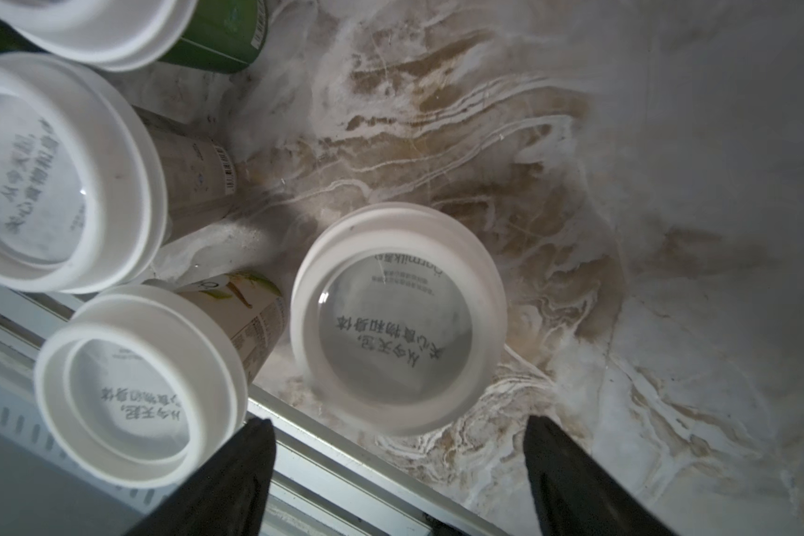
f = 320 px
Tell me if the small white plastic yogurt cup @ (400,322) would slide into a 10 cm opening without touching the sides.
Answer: yes
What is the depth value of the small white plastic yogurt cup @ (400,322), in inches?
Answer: It's about 4.1 in away.
